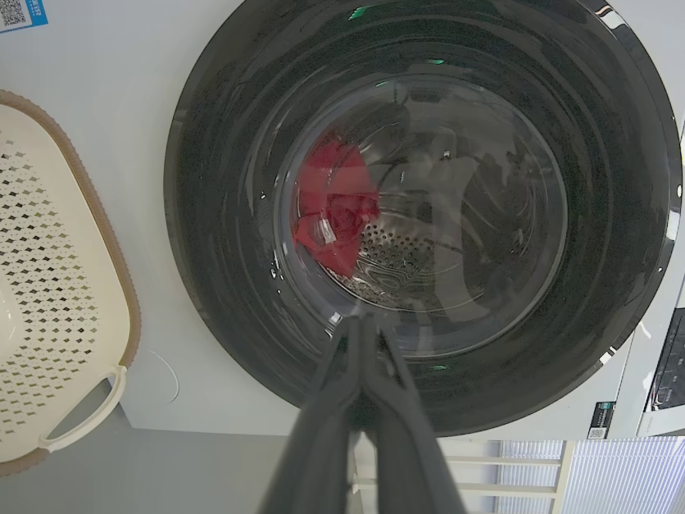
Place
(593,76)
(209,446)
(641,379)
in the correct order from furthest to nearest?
(209,446)
(641,379)
(593,76)

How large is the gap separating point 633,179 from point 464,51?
6.79 inches

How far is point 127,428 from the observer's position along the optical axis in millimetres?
615

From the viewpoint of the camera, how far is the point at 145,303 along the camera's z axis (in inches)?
18.93

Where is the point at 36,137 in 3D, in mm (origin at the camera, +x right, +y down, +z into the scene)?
(-275, -108, 368)

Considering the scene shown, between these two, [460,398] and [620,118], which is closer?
[620,118]

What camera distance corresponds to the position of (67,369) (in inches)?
16.55

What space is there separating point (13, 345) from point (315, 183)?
1.220 feet

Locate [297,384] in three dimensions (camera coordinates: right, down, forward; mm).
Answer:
(-48, 139, 434)

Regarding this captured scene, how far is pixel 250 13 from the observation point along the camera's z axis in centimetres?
30.0

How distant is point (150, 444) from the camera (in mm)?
666

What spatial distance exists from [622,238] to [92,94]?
1.632 feet

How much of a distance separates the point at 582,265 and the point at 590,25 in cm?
20.0

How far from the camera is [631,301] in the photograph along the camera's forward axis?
333 millimetres

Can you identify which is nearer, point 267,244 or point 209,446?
point 267,244

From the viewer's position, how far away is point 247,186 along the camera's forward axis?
1.215ft

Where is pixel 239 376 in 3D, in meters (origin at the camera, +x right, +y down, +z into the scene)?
(-0.127, 0.150, 0.505)

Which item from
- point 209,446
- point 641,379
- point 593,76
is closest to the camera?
point 593,76

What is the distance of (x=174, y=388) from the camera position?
537 mm

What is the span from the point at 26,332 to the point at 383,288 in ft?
1.325

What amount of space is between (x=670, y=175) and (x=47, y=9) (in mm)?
548

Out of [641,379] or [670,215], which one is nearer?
[670,215]

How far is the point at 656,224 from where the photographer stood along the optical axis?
30.6 centimetres
